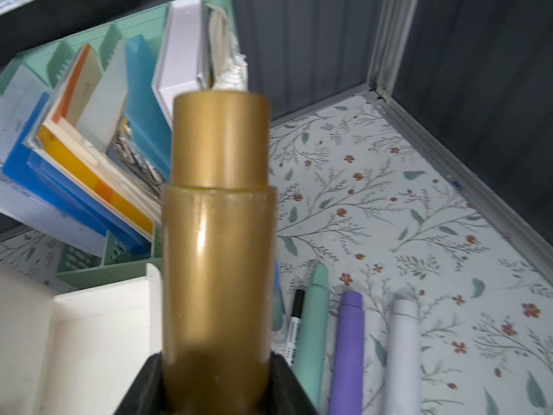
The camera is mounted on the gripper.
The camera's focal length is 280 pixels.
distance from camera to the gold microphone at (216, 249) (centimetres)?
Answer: Approx. 6.2 centimetres.
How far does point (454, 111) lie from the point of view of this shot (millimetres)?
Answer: Approx. 548 millimetres.
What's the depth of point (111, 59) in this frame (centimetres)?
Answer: Approx. 32.3 centimetres.
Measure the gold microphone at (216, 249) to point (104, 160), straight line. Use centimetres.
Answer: Approx. 30.2 centimetres.
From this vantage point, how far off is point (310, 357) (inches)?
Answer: Approx. 13.6 inches.
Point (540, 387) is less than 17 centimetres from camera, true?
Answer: No.
